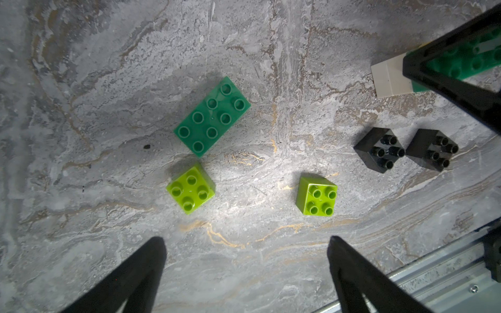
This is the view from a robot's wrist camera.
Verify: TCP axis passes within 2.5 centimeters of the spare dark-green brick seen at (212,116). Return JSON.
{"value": false}
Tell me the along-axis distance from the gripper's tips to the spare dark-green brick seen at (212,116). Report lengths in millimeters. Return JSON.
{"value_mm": 79}
